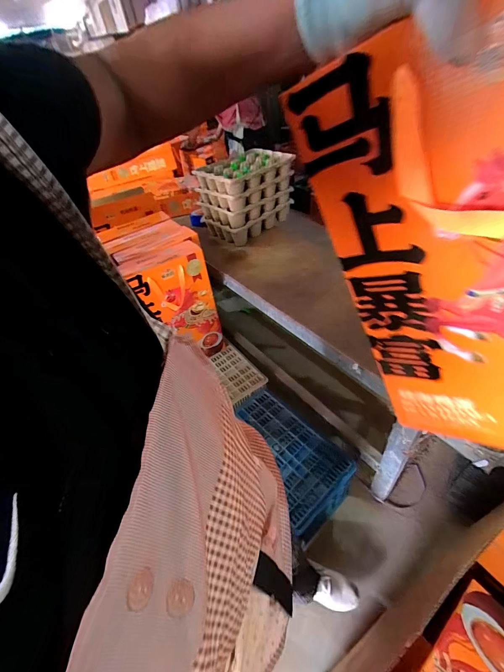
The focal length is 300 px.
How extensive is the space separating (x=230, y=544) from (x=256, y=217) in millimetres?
1443

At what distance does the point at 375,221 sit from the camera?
1.019 ft

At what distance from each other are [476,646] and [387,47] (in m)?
0.730

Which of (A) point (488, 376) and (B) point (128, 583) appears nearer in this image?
(B) point (128, 583)

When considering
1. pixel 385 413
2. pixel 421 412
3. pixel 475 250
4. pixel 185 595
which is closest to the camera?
pixel 185 595

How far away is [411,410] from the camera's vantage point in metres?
0.504

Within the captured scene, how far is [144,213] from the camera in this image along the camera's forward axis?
1476 millimetres

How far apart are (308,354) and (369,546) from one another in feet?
3.172

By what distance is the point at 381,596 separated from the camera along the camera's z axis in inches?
38.62

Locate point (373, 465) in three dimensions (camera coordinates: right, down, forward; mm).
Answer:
(433, 465, 1084)

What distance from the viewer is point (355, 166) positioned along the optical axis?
276 millimetres

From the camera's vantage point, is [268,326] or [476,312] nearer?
[476,312]

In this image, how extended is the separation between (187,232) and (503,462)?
1.240m

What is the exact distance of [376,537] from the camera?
112.3cm

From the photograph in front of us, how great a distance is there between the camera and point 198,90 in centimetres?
36.3

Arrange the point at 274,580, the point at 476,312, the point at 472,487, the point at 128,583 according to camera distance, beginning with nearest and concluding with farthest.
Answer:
the point at 128,583, the point at 476,312, the point at 274,580, the point at 472,487

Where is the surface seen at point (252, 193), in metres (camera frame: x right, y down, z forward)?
(0.003, -0.629, 1.341)

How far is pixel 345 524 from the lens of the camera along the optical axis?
3.850 ft

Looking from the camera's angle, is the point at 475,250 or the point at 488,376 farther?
the point at 488,376

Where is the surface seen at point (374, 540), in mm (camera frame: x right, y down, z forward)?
(450, 753, 1115)

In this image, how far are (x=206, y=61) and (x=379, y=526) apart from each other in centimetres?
141.2

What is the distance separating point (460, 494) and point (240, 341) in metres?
1.104

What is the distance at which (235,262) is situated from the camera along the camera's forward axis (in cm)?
135.5
